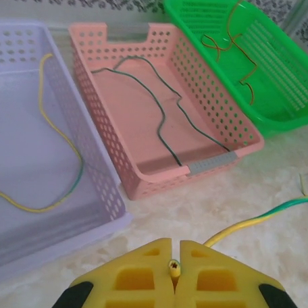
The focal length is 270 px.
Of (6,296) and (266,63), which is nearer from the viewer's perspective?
(6,296)

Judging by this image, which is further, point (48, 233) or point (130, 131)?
point (130, 131)

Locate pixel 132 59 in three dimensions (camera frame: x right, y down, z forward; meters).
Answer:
(-0.041, -0.181, 0.514)

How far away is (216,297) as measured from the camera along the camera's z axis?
0.058 m

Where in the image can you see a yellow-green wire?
(61,133)

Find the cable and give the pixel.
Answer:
(279, 210)

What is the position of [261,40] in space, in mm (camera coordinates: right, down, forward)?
(256, -269, 615)

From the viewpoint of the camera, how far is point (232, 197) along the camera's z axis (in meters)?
0.413

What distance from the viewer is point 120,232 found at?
340 millimetres

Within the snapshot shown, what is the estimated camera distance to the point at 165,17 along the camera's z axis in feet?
2.040

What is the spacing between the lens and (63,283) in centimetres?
29.4

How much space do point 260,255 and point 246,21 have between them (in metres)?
0.545

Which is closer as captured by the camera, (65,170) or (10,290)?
(10,290)

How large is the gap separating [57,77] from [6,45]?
9.6cm

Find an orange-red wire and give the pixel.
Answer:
(232,41)

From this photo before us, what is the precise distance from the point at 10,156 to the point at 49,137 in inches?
2.25

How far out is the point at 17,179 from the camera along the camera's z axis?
34.6 cm

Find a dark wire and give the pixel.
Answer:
(163, 115)

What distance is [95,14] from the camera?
22.20 inches

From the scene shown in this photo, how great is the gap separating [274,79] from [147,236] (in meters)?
0.474

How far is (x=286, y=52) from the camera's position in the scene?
0.572 m
